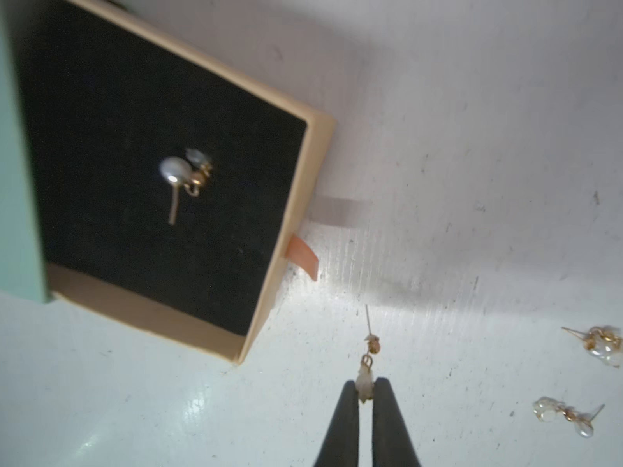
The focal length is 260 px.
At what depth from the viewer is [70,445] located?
0.182 meters

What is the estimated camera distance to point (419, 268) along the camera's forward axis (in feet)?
0.347

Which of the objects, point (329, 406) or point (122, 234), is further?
point (329, 406)

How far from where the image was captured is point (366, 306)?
11.6 cm

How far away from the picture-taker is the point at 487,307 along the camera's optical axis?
0.351 ft

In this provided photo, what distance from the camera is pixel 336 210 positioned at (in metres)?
0.103

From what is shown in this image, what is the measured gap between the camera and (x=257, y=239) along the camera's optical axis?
0.104 m

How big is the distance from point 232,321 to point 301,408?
65 mm

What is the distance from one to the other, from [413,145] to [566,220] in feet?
0.215

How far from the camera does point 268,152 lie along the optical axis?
9.2 cm

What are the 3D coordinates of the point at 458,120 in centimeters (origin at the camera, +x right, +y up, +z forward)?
(5.1, 3.6, 8.5)

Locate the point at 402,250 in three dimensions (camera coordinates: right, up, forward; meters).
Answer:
(0.038, -0.007, 0.104)

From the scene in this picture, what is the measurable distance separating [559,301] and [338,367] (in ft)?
0.338

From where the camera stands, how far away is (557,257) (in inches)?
3.73

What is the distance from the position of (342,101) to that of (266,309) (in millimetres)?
79

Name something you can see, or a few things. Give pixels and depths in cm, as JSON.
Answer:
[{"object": "drop earring", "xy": [366, 355], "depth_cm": 12.1}]

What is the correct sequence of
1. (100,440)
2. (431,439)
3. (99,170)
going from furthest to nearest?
(100,440)
(431,439)
(99,170)

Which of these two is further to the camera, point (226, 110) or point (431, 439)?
point (431, 439)
